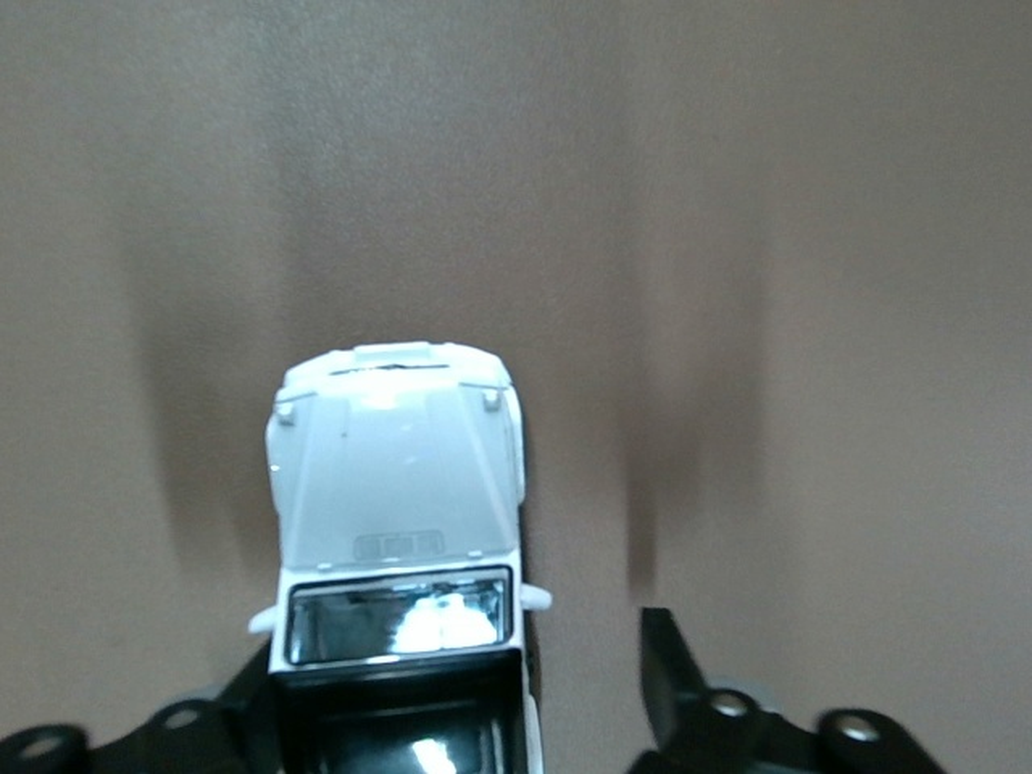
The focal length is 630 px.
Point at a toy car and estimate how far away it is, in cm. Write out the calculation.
Location: (395, 439)
Edge pixels: (283, 554), (521, 560)
Size in the image = sqrt((521 - 283)**2 + (560 - 554)**2) = 238 px
Real size ~ 5.0 cm
Depth = focal length * real size / size in the image = 630 * 5.0 / 238 = 13.2 cm
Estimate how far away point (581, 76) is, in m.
0.142
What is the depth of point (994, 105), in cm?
15.4
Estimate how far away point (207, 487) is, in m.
0.148
